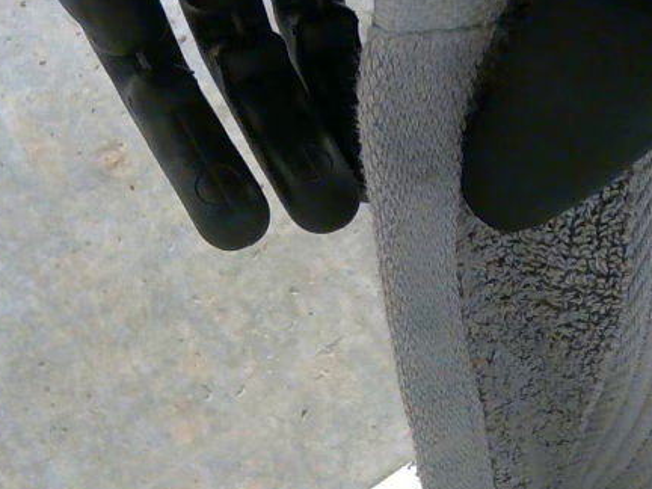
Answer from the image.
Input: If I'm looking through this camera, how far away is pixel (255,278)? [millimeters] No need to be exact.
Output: 600 mm from the camera.
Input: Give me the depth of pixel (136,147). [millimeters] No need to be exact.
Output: 601 mm or so.
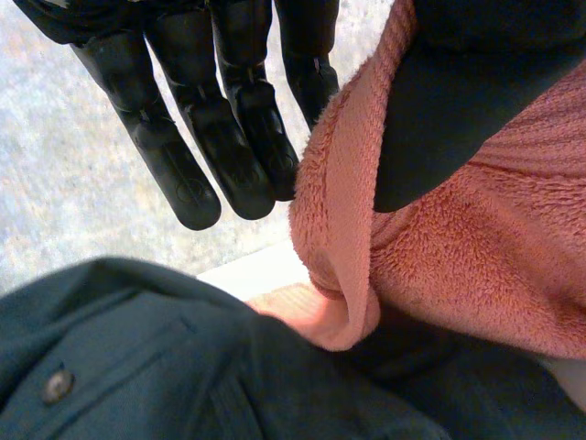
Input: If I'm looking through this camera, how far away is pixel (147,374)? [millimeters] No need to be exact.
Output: 169 mm from the camera.
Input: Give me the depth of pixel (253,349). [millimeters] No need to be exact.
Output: 170 mm or so.
